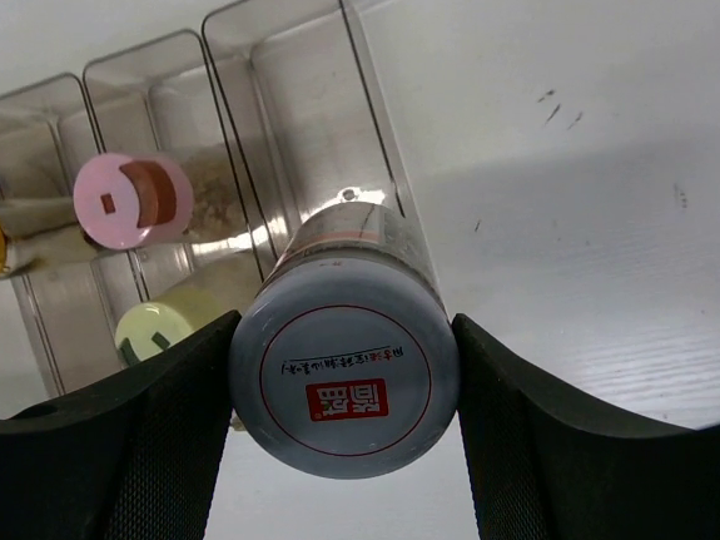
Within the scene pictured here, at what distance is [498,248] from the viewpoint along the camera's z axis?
0.310 meters

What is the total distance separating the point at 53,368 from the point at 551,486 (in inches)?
16.86

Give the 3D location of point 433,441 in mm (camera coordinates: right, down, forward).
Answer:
(20, 46, 131)

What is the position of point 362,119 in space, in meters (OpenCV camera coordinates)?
(0.002, -0.096, 0.312)

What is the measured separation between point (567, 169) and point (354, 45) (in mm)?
152

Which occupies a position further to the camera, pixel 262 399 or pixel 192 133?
pixel 192 133

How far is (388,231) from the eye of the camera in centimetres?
16.0

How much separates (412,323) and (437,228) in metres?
0.203

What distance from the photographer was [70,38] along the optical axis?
33.9 centimetres

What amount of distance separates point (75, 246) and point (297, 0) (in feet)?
0.667

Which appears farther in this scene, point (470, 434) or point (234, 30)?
point (234, 30)

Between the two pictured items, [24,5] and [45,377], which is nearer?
[24,5]

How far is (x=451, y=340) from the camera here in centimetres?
12.5

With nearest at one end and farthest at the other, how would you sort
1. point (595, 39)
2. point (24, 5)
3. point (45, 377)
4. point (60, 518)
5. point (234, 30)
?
point (60, 518) → point (595, 39) → point (234, 30) → point (24, 5) → point (45, 377)

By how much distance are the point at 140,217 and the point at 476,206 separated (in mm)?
193

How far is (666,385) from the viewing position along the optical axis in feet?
1.002

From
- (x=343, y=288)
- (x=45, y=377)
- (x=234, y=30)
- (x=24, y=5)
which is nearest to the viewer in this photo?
(x=343, y=288)

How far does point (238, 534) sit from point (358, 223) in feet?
1.101

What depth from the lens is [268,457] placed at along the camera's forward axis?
14.62 inches

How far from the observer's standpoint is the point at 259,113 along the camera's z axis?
1.062ft

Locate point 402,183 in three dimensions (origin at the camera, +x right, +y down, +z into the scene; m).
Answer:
(0.027, -0.056, 0.315)

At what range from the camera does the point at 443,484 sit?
348 millimetres

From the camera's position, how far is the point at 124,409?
3.15 inches
